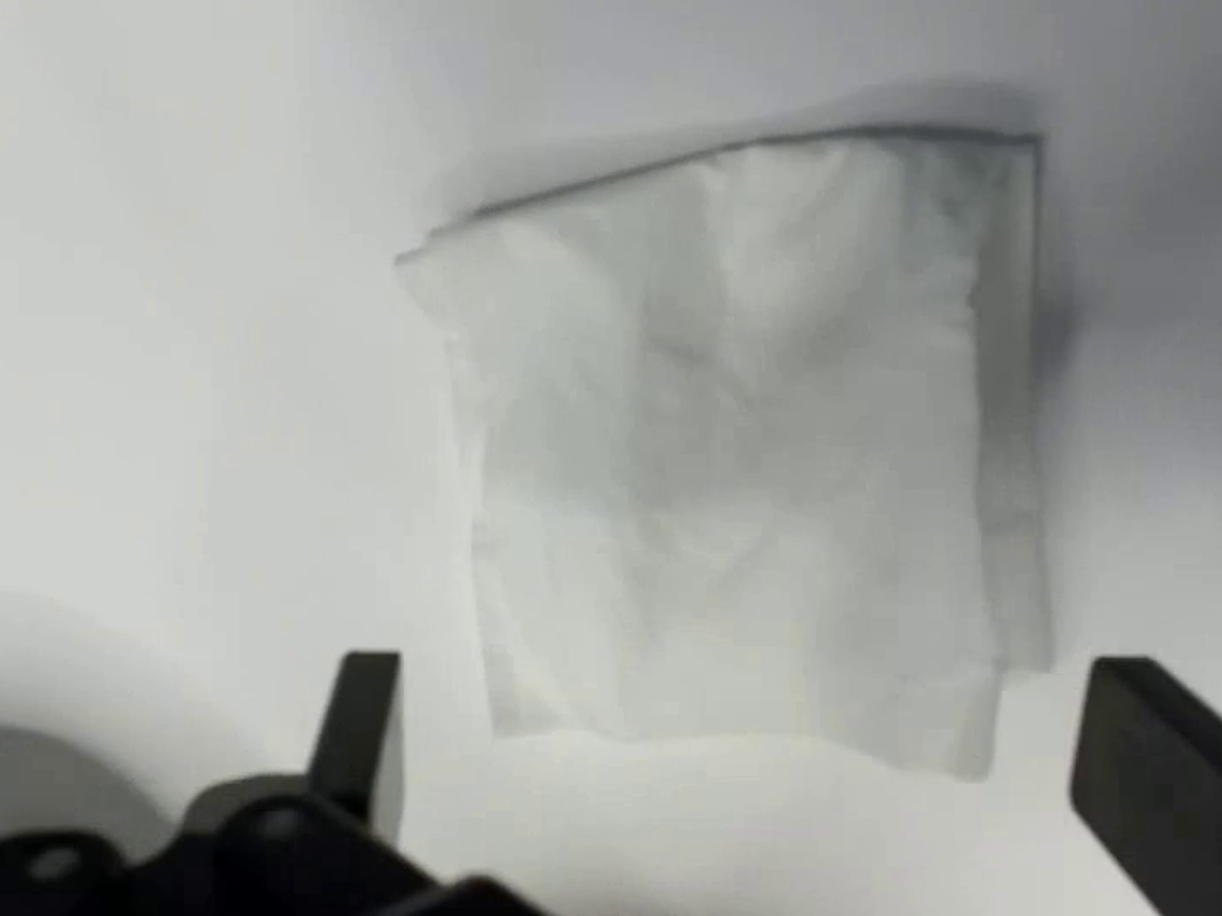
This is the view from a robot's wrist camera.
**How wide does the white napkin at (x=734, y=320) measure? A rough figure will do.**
That'd be about 0.11 m.

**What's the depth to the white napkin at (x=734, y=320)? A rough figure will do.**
Its depth is about 0.23 m.

